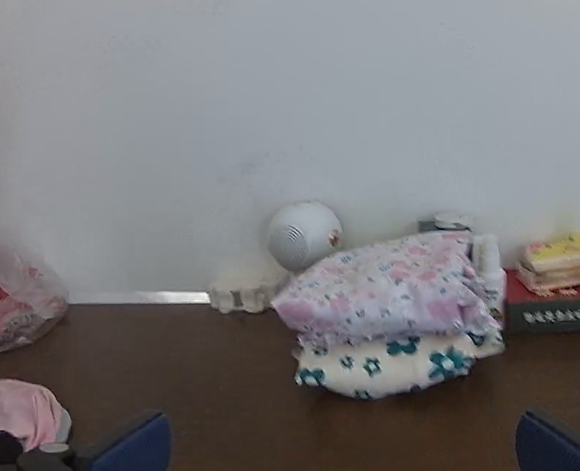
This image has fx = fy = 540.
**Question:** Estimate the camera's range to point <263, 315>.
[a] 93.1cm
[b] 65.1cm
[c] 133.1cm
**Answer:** [b]

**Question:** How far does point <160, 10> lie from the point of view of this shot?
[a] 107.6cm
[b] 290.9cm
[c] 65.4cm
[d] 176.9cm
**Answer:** [c]

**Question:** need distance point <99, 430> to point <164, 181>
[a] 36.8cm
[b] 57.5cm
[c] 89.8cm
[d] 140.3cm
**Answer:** [a]

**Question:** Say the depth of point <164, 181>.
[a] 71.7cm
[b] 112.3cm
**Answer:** [a]

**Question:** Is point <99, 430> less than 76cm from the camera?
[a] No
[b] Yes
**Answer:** [b]

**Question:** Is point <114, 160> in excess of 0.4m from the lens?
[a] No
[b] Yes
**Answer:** [b]

